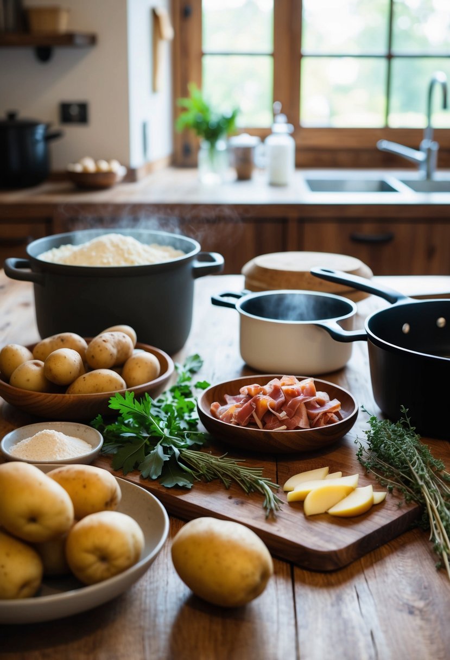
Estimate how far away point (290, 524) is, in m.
0.85
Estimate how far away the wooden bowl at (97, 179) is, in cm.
309.4
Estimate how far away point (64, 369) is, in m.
1.10
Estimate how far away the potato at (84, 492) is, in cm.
74.9
